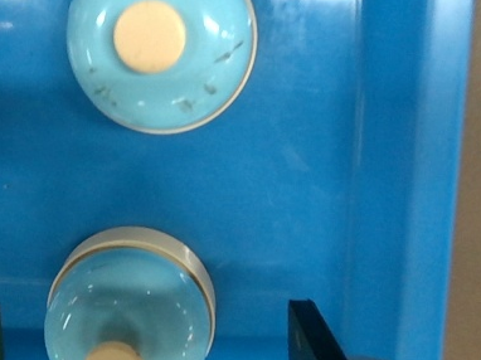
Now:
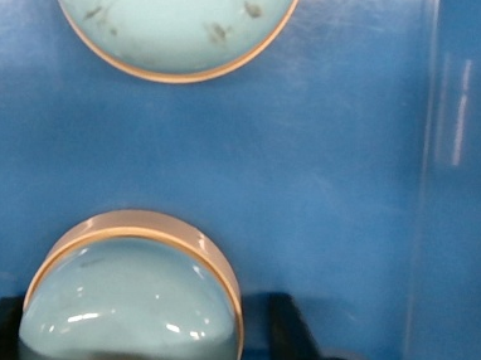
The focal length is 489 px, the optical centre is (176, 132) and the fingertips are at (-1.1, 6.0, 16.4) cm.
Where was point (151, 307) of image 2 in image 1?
[143, 300]
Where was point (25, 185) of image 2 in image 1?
[49, 207]
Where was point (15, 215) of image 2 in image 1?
[41, 230]
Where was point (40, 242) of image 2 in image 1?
[61, 250]
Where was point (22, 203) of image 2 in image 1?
[46, 220]
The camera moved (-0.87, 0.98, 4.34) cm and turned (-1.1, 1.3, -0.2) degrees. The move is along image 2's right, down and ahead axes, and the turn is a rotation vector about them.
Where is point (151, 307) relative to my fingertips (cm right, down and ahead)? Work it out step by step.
Same point in image 1: (143, 300)
Lens distortion: small
With the camera's turn undone = (143, 300) rotated by (1.1, -1.3, 0.2) degrees = (132, 290)
Parallax in x = 132 - 151 = -19 px
Pixels from centre = 132 - 176 = -44 px
Depth = (focal length * move right - pixels from centre * move ahead) / parallax = (489 * (-0.87) - (-44) * 4.34) / (-19) = (-425.43 - (-190.96)) / (-19) = -234.47 / (-19) = 12.3 cm
Right of the camera = (x - centre x) * depth / focal length = (151 - 176) * 12.3 / 489 = -0.6 cm
Down from the camera = (y - centre y) * depth / focal length = (307 - 132) * 12.3 / 489 = 4.4 cm
Offset = (right, down, depth) - fingertips = (-0.6, 4.4, 12.3) - (-1.1, 6.0, 16.4) = (0.5, -1.6, -4.1) cm
Would the fingertips close on that exact spot? no
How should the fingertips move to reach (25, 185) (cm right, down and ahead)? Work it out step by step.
Same point in image 1: (49, 207)
Lens distortion: small
With the camera's turn undone = (49, 207) rotated by (1.1, -1.3, 0.2) degrees = (37, 197)
Parallax in x = 37 - 25 = 12 px
Pixels from centre = 37 - 176 = -139 px
Depth = (focal length * move right - pixels from centre * move ahead) / parallax = (489 * (-0.87) - (-139) * 4.34) / 12 = (-425.43 - (-603.26)) / 12 = 177.83 / 12 = 14.8 cm
Right of the camera = (x - centre x) * depth / focal length = (25 - 176) * 14.8 / 489 = -4.6 cm
Down from the camera = (y - centre y) * depth / focal length = (185 - 132) * 14.8 / 489 = 1.6 cm
Offset = (right, down, depth) - fingertips = (-4.6, 1.6, 14.8) - (-1.1, 6.0, 16.4) = (-3.5, -4.4, -1.6) cm
Would the fingertips close on that exact spot? no
